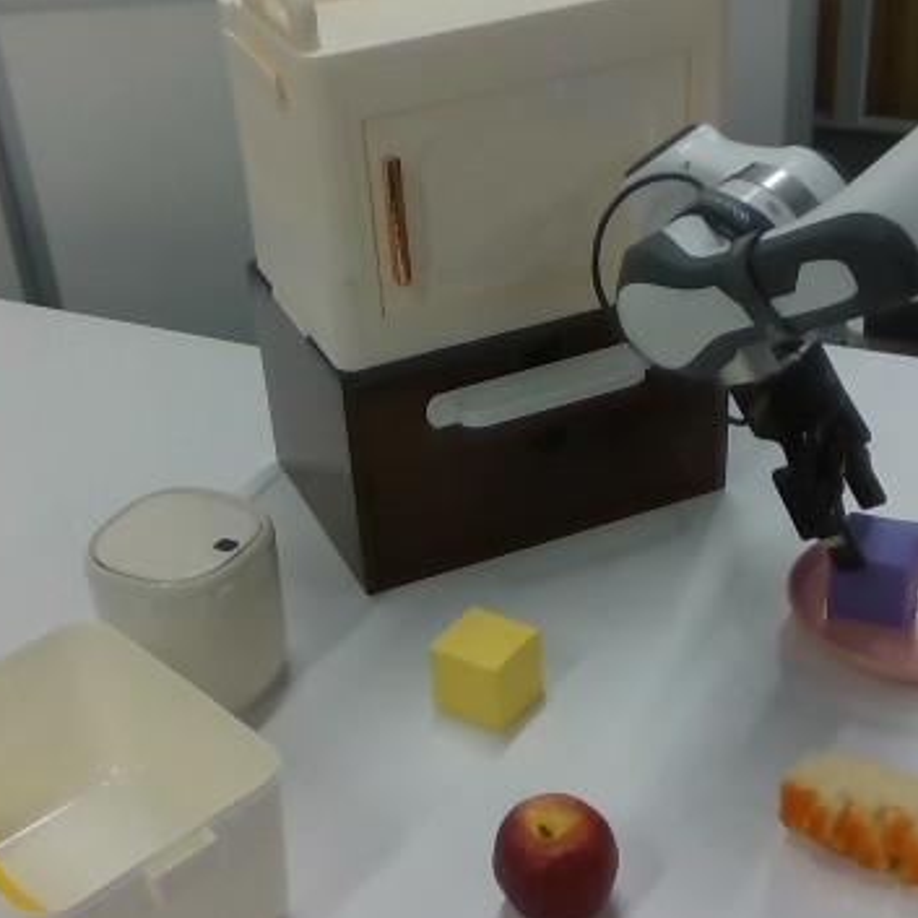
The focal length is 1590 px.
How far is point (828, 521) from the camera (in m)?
1.16
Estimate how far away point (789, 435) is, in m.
1.17
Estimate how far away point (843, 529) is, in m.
1.18
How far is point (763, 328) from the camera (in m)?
0.96
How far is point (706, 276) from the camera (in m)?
0.97
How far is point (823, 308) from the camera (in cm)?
91.6
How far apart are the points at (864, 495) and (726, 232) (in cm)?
33.9
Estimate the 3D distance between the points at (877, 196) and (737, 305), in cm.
12.4
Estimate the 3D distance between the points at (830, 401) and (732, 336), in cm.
21.2
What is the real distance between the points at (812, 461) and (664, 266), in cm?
24.6
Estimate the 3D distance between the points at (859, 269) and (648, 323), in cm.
17.7
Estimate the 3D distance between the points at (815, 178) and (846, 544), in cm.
29.1
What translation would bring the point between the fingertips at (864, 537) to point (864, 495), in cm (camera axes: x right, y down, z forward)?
0.9, -3.2, 3.1
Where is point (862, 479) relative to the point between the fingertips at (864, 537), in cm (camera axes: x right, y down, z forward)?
0.5, -4.5, 2.5
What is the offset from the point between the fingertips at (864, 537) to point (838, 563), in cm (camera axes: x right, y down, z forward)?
-3.2, 1.8, -4.4
